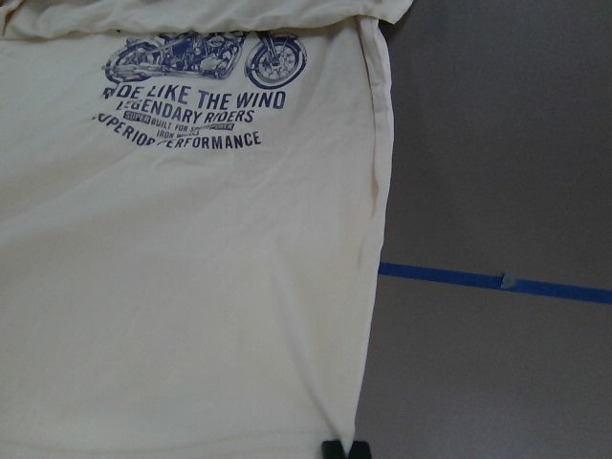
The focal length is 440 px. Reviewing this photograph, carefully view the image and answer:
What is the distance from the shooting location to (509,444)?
0.32 meters

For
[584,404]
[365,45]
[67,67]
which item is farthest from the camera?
[67,67]

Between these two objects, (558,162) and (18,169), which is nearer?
(558,162)

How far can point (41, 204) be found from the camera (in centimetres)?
38.5

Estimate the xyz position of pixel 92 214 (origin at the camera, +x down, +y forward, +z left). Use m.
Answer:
(-0.011, 0.368, 0.179)

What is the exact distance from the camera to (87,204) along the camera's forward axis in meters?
0.37

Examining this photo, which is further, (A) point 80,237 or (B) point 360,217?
(A) point 80,237

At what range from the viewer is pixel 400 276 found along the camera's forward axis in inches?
13.03

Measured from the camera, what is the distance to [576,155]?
12.86 inches

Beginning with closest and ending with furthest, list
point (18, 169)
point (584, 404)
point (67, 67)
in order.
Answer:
point (584, 404) < point (18, 169) < point (67, 67)

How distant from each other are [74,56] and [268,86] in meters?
0.20

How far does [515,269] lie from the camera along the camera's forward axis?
33.5cm

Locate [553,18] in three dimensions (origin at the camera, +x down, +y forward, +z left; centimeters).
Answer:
(-15.8, 33.2, -18.5)

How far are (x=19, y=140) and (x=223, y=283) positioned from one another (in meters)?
0.24

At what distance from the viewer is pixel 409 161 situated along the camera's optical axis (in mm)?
352

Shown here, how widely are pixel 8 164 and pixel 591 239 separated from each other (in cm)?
48.5

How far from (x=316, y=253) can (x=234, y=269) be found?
65 mm

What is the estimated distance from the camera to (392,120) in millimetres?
346

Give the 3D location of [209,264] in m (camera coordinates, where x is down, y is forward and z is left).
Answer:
(0.028, 0.346, 0.076)

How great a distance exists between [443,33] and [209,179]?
0.22m

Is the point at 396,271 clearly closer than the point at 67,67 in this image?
Yes

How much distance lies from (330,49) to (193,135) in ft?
0.44

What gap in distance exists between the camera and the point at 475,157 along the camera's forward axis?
1.119 ft
